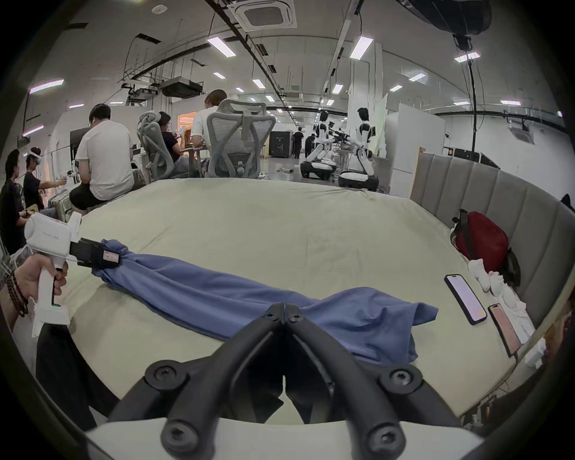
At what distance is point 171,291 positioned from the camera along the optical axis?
8.57 inches

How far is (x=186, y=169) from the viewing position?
4.676ft

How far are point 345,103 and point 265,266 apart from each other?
8135 millimetres

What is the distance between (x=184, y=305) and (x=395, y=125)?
11.466 ft

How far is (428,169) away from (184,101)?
8.13 meters

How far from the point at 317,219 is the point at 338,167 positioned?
377.4cm

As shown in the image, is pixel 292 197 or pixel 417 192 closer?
pixel 292 197

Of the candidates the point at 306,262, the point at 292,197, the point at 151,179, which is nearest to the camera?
the point at 306,262

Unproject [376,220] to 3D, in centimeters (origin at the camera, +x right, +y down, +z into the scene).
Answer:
(34.1, -3.8, 59.9)

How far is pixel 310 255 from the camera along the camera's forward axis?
38.7cm

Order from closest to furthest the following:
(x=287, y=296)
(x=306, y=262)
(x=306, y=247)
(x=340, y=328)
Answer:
1. (x=340, y=328)
2. (x=287, y=296)
3. (x=306, y=262)
4. (x=306, y=247)

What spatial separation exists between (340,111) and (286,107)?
7.789ft

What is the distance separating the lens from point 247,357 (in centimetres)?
5.9

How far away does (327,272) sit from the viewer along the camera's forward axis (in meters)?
0.34

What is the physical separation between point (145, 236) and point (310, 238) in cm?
49.6

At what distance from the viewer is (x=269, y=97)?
6175 millimetres

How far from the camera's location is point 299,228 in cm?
49.9

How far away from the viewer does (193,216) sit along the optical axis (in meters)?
0.54

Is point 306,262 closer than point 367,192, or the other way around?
point 306,262

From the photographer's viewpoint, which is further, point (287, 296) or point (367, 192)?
point (367, 192)

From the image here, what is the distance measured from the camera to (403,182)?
99.32 inches

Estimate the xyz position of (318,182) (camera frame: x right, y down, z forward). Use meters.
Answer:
(0.621, -0.944, 3.283)

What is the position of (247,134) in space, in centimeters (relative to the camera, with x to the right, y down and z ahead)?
(-28.2, -67.6, 105.7)
